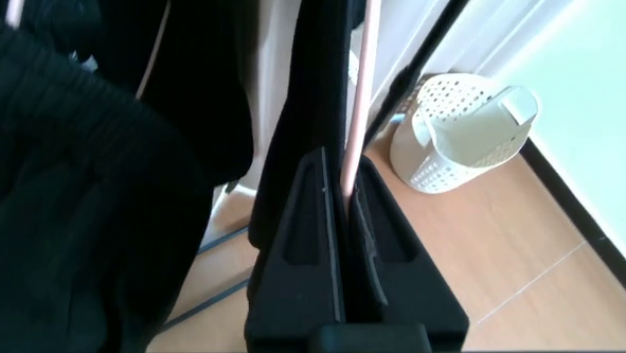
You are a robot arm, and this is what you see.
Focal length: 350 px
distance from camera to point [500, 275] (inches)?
50.9 inches.
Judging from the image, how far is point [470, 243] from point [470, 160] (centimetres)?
31.7 centimetres.
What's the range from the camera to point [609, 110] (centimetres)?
115.5 centimetres.
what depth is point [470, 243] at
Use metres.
1.325 metres.
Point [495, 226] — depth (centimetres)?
136.9 centimetres.
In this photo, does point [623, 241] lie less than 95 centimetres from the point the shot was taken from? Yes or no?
No.
